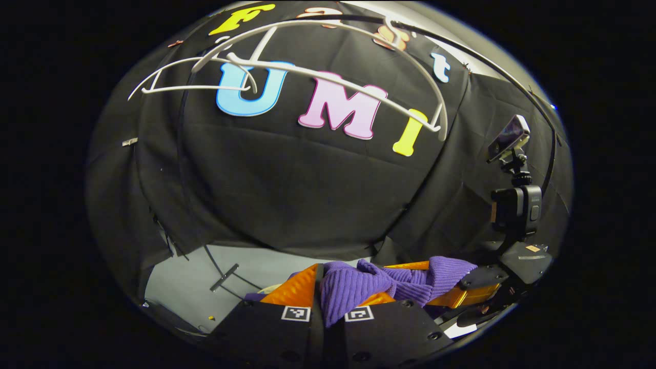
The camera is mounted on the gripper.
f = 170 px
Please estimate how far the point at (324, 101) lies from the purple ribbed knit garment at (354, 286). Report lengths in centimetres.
around 67.3 centimetres
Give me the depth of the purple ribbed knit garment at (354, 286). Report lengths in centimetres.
around 8.0 centimetres
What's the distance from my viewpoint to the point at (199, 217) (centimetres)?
around 70.2 centimetres
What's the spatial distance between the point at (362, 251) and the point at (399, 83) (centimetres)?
around 115.6 centimetres
